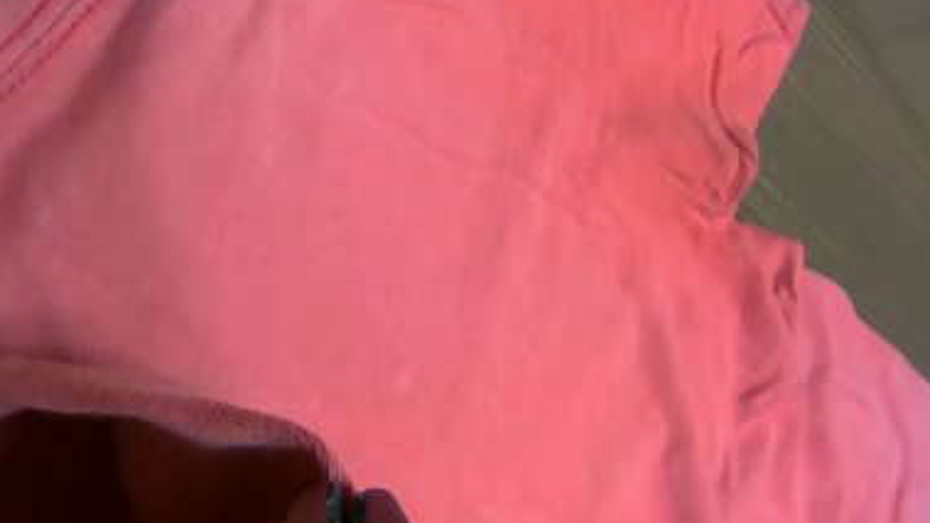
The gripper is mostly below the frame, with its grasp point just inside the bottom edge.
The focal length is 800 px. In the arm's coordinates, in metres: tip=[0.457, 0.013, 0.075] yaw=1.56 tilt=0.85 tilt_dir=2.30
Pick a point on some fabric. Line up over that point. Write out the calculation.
Fabric: pixel (310, 160)
Where the gripper would land: (113, 440)
Gap right in the picture ≈ 0.058 m
Gap up in the picture ≈ 0.061 m
Picture right, in the arm's axes = (cos(yaw), sin(yaw)) = (cos(1.56), sin(1.56)) = (0.011, 1.000)
Picture up, in the arm's axes = (-sin(yaw), cos(yaw)) = (-1.000, 0.011)
Move = gap right × picture right + gap up × picture up = 0.058 × (0.011, 1.000) + 0.061 × (-1.000, 0.011) = (-0.060, 0.059) m
Goal = tip + move = (0.457, 0.013) + (-0.060, 0.059) = (0.397, 0.072) m
Distance to move = √((-0.060)² + 0.059²) = 0.084 m
Already lined up (within 0.02 m)? 0.084 ≥ 0.02, so no
